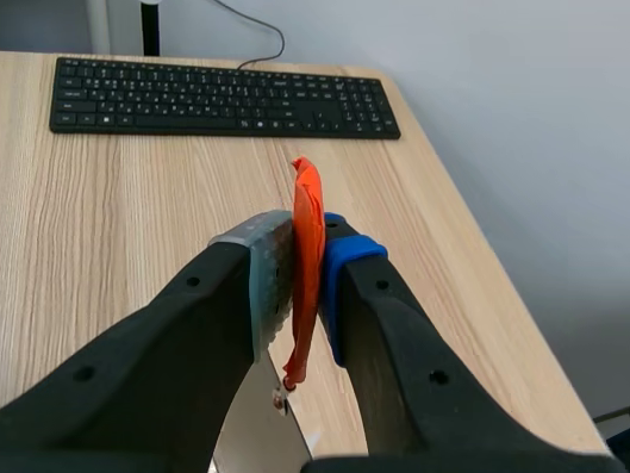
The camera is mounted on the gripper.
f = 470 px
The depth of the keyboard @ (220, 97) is 0.58 metres.
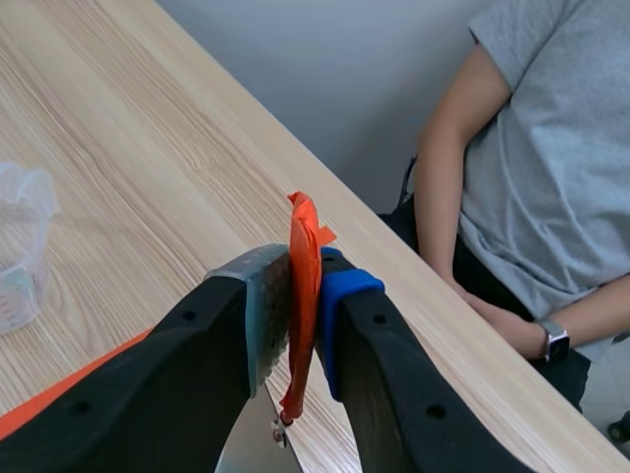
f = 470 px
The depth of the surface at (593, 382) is 1.39 metres.
